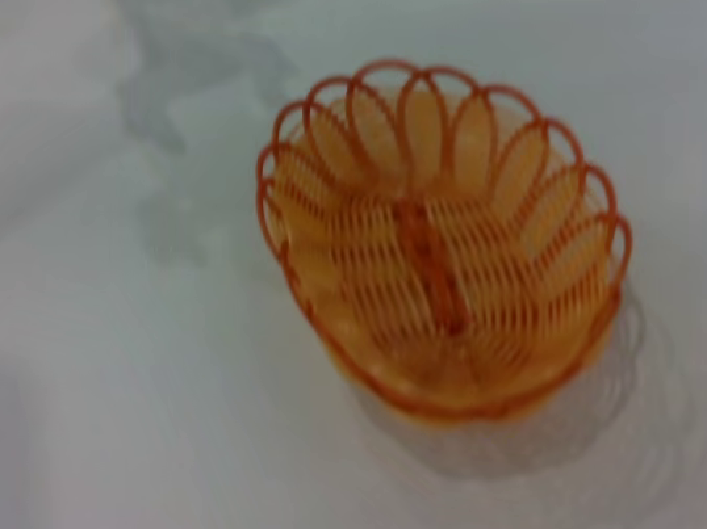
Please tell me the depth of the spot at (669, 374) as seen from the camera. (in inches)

13.0 inches.

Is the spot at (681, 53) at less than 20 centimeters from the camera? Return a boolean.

False

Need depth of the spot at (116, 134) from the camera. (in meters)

0.445 meters.

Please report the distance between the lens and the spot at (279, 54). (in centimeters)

48.9 centimeters.

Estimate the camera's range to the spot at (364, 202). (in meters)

0.372 meters.

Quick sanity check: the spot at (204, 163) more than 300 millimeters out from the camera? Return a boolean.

True

